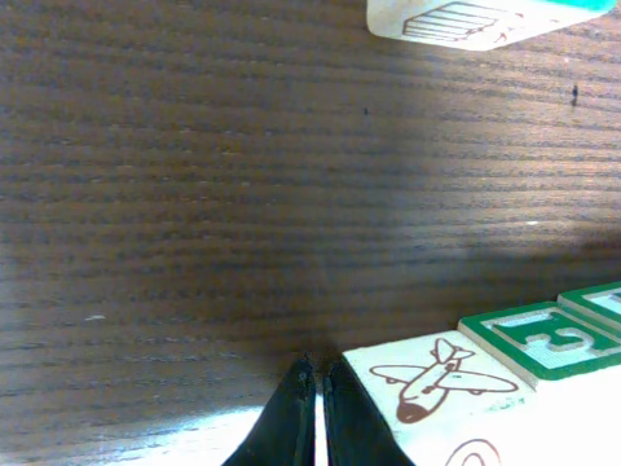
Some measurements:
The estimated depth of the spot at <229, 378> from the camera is 9.1 cm.
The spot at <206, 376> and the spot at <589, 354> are 8.1 cm apart.
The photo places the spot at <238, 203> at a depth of 8.4 cm.
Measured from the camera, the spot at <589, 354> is 8.6 cm away.
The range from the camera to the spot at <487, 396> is 8.0 cm.
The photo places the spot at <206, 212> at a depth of 8.3 cm.
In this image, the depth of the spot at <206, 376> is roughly 9.0 cm.
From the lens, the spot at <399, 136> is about 8.9 cm away.
